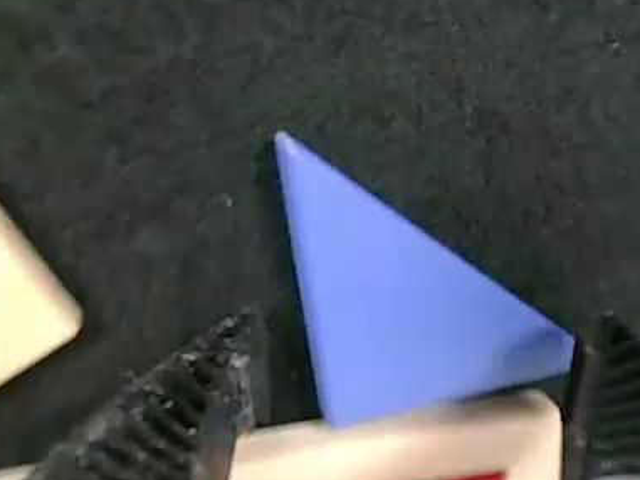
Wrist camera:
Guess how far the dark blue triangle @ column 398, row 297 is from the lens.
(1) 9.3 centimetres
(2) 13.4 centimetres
(2) 13.4 centimetres
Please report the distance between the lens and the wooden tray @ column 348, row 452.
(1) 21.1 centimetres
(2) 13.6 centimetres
(2) 13.6 centimetres
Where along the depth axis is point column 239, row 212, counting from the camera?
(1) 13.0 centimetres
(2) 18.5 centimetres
(1) 13.0 centimetres
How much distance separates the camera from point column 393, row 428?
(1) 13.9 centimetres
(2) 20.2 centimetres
(1) 13.9 centimetres
